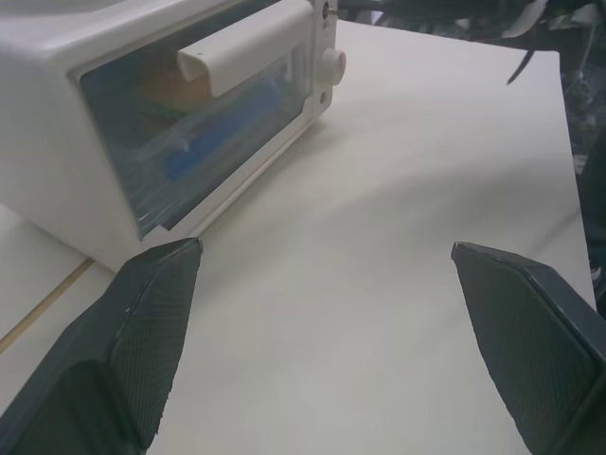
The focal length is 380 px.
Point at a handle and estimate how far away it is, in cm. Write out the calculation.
Position in the image: (237, 52)
Endpoints: (238, 22), (261, 69)
Apparent span = sqrt((261 - 238)**2 + (69 - 22)**2) = 52 px
Real span ~ 3.1 cm
Depth = focal length * real span / apparent span = 380 * 3.1 / 52 = 22.7 cm
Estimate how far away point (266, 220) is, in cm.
32.4
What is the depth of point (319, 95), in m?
0.40
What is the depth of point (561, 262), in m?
0.29
